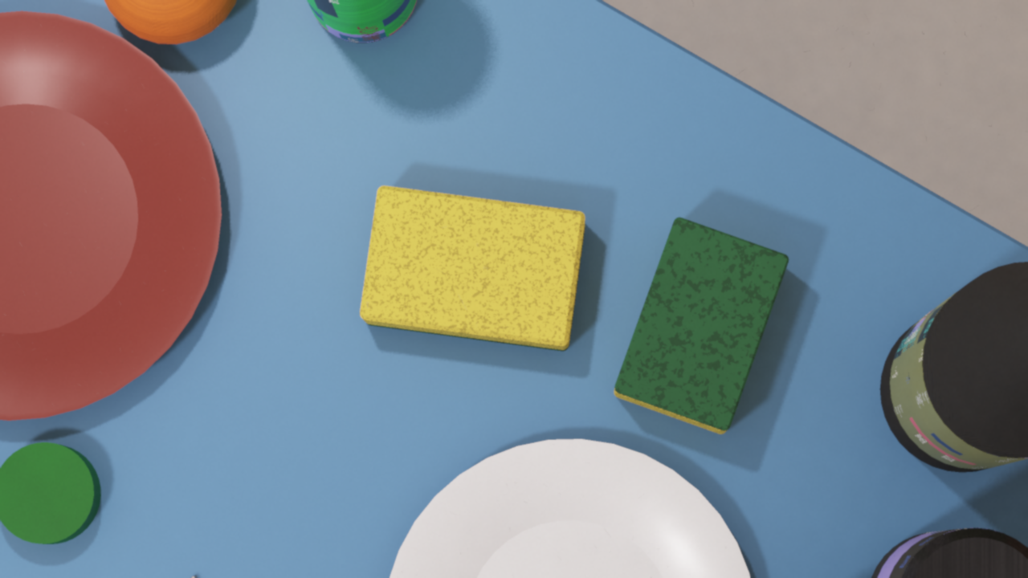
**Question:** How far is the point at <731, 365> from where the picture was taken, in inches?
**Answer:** 45.1 in

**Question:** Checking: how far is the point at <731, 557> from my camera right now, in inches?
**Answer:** 45.6 in

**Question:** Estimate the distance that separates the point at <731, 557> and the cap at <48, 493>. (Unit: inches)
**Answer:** 12.4 in

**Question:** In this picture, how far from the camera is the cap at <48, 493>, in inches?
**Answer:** 45.9 in

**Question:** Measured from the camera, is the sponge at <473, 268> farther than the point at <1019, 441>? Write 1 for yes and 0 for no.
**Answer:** 1

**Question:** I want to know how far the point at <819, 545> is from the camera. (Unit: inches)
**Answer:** 46.1 in

